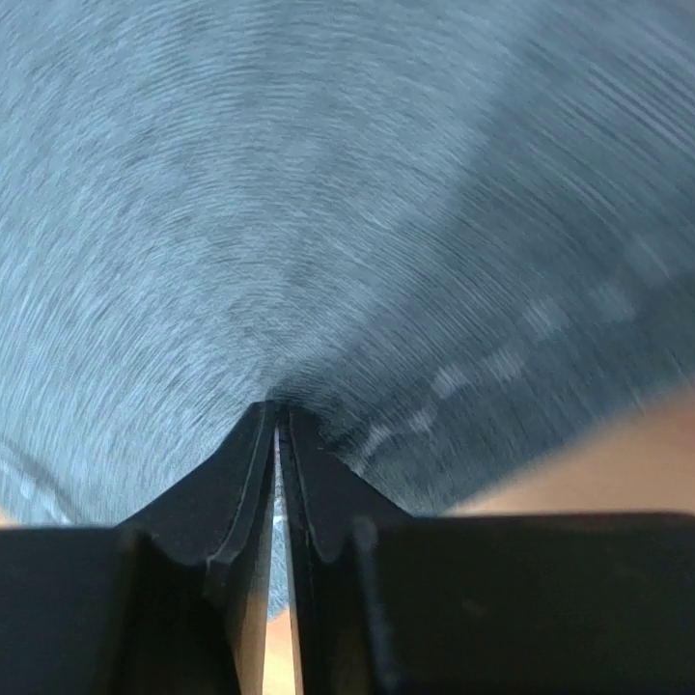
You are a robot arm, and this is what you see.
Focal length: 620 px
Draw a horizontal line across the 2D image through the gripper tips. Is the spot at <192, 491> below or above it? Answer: The spot at <192, 491> appears below the gripper tips in the 2D image.
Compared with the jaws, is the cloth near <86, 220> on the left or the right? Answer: Looks like left.
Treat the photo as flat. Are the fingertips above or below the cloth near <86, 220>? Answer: In the photo, the fingertips are below the cloth near <86, 220>.
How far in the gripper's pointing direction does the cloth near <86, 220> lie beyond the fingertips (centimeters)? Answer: 3.7 cm from the fingertips.
